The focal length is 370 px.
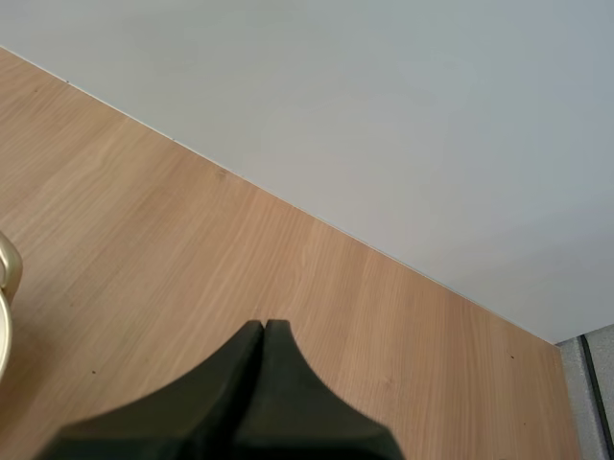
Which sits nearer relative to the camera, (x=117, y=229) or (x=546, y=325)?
(x=117, y=229)

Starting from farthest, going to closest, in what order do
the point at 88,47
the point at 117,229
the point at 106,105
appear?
the point at 106,105 > the point at 88,47 > the point at 117,229

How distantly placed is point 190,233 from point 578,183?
400mm

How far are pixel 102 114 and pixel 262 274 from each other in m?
0.273

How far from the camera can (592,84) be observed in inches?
11.79

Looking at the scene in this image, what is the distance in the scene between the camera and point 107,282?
0.340 m

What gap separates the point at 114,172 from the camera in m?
0.405

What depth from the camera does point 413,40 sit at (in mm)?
309

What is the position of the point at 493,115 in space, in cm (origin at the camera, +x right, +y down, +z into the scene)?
(16.9, -10.9, 33.8)

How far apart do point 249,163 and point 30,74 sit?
0.272 m

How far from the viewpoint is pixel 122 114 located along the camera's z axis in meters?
0.452

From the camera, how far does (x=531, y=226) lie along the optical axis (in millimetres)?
413

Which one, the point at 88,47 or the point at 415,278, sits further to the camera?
the point at 415,278

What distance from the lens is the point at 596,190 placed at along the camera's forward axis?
0.363 metres

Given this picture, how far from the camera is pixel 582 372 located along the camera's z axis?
0.502 m

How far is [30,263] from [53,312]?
5.2 centimetres

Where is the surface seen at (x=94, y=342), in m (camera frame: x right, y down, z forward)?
(-0.180, 0.091, 0.309)

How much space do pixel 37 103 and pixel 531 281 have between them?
624 millimetres

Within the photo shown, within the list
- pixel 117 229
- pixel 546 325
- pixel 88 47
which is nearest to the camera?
pixel 117 229

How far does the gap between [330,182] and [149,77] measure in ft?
0.766

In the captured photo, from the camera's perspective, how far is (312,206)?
479 millimetres

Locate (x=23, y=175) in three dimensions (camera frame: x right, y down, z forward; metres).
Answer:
(-0.280, -0.057, 0.361)

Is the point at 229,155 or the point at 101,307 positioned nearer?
the point at 101,307
